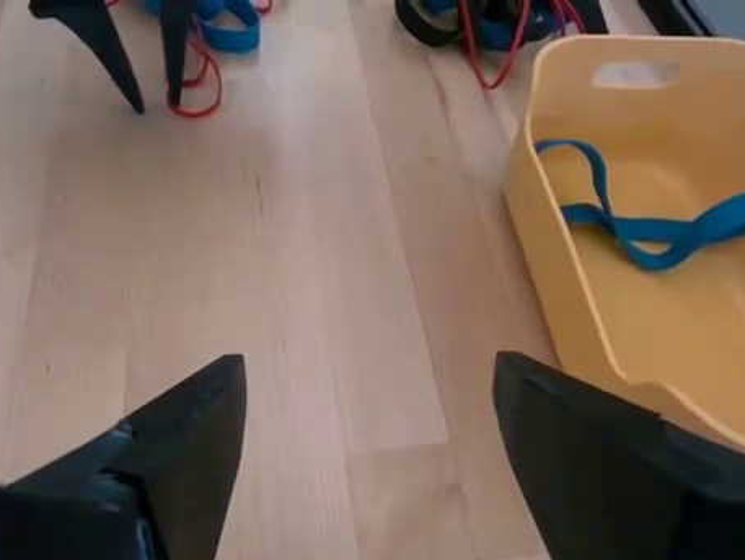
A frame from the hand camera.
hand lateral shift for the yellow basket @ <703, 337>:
188 mm to the right
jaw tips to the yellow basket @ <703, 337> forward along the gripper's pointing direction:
147 mm
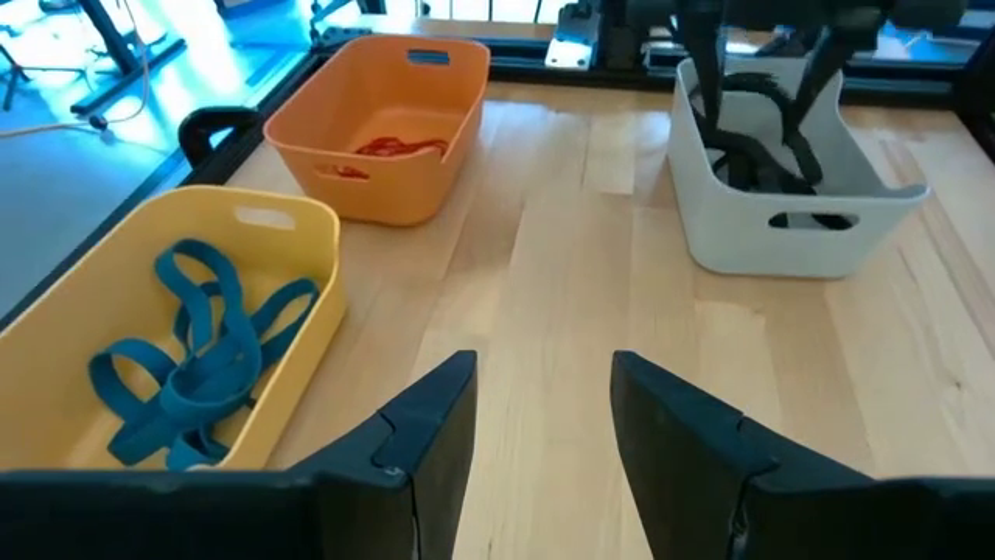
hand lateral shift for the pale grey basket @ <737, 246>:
157 mm to the right
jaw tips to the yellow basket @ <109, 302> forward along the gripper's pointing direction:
193 mm
